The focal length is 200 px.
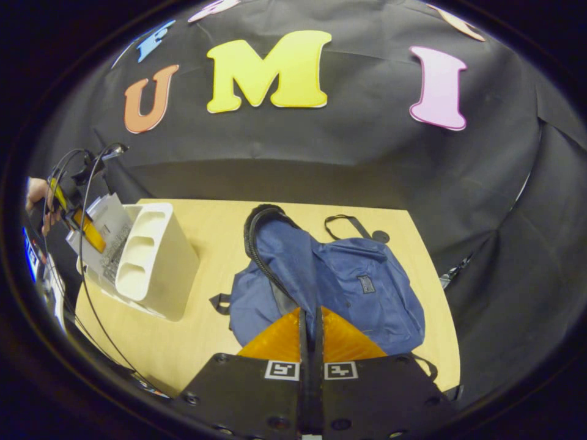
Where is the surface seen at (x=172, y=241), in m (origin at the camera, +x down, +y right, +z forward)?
(0.042, -0.220, 0.307)

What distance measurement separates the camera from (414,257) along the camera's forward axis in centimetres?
40.8

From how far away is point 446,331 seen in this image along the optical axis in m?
0.24

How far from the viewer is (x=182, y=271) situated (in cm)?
33.2

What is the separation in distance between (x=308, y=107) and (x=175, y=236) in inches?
16.29

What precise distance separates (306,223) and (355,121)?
31.0 cm

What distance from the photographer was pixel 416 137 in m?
0.35

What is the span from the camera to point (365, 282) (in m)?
0.33

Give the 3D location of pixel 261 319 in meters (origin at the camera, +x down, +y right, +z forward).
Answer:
(0.174, -0.054, 0.270)

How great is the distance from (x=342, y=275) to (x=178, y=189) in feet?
1.96

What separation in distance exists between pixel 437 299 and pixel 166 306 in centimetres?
53.5

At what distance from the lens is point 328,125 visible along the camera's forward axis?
401mm

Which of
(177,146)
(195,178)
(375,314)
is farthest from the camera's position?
(195,178)

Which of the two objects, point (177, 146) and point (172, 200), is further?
point (172, 200)

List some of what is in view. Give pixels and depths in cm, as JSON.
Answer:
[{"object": "schoolbag", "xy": [363, 288], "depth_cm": 32.3}, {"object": "wooden table", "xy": [216, 231], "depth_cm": 48.7}, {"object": "bookshelf", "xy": [158, 262], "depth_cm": 25.8}]

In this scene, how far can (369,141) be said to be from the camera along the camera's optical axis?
39.9cm

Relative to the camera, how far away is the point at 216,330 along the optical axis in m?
0.29

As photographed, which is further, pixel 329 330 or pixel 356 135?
pixel 356 135
